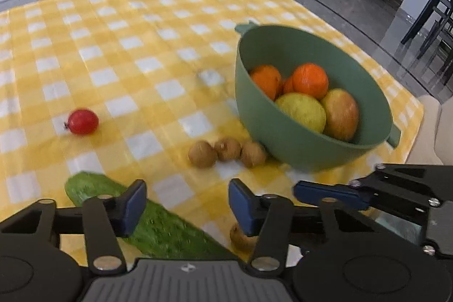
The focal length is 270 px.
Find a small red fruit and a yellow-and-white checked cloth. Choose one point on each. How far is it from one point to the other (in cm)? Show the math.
Small red fruit: pixel (82, 121), depth: about 24.4 cm
Yellow-and-white checked cloth: pixel (41, 53), depth: about 32.8 cm
Offset in the image plane: about 14.1 cm
Depth offset = 32.8 - 24.4 = 8.4 cm
Straight-line distance = sqrt(offset in the image plane^2 + depth offset^2) = sqrt(14.1^2 + 8.4^2) = 16.4 cm
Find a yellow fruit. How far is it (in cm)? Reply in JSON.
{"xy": [301, 111], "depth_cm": 24.8}
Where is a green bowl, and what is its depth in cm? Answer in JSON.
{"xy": [288, 140], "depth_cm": 22.3}
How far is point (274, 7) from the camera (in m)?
0.56
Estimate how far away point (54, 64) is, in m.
0.32
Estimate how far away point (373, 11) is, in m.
2.51
